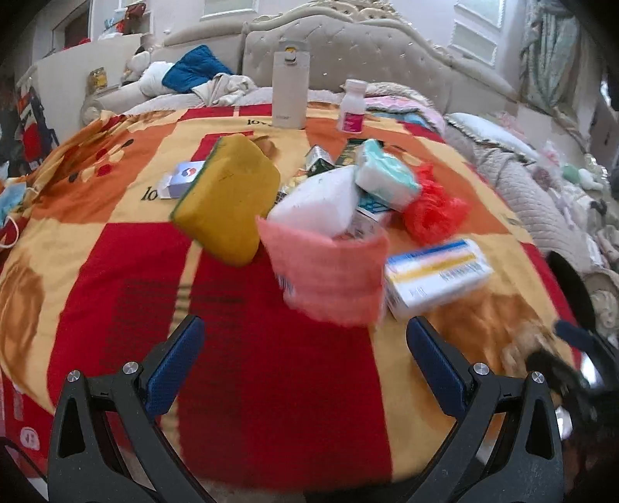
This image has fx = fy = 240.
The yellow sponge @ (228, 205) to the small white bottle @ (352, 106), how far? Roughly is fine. 35cm
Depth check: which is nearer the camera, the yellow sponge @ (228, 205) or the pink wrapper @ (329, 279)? the pink wrapper
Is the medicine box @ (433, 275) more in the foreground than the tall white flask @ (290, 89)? yes
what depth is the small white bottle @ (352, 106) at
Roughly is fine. 37cm
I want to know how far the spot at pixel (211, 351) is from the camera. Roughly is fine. 13cm
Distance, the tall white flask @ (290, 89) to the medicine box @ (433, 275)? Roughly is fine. 37cm
